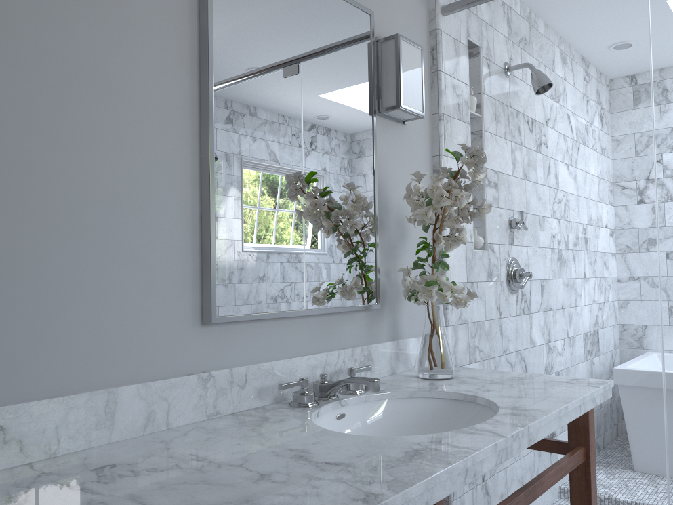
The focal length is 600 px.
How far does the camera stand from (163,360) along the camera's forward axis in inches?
52.4

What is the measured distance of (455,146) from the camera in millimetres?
5713

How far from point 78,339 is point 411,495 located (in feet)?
2.31

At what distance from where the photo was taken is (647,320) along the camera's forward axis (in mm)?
5575

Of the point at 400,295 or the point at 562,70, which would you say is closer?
the point at 400,295

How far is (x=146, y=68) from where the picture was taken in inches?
52.3

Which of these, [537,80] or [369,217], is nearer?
[369,217]

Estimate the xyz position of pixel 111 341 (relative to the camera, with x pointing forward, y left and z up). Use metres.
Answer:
(1.24, 0.46, -0.18)

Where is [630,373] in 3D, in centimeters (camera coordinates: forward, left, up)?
(484, -236, -97)

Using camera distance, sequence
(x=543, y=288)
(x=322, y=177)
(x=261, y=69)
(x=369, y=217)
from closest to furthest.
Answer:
(x=261, y=69), (x=322, y=177), (x=369, y=217), (x=543, y=288)

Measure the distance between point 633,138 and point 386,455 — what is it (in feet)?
20.5

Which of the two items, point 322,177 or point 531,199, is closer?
point 322,177

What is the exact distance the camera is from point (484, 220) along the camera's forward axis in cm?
538

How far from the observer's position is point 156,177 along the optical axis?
1336 millimetres

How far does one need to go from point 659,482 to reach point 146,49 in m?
4.67

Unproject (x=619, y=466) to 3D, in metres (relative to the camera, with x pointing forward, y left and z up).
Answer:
(4.80, -2.25, -1.70)

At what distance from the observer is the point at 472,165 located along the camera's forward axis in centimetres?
171

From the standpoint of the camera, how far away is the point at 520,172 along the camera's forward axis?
5.65 m

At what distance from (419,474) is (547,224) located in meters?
4.91

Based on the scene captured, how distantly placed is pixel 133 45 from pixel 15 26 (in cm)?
25

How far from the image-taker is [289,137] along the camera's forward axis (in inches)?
64.7

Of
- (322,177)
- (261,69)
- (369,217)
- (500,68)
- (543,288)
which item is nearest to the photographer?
(261,69)

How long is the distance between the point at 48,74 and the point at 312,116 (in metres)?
0.75
